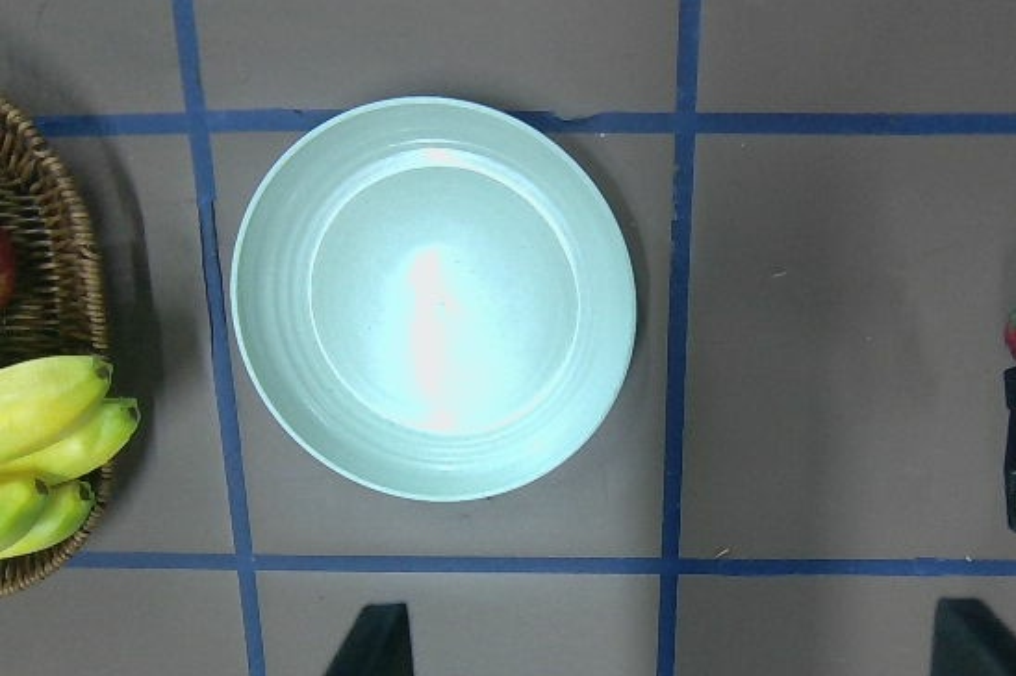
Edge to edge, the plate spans 0.197 m.
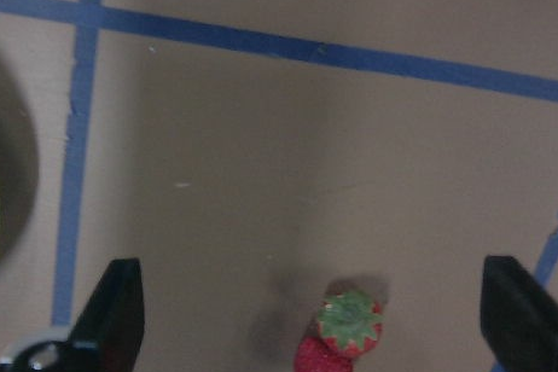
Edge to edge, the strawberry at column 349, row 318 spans 0.030 m.
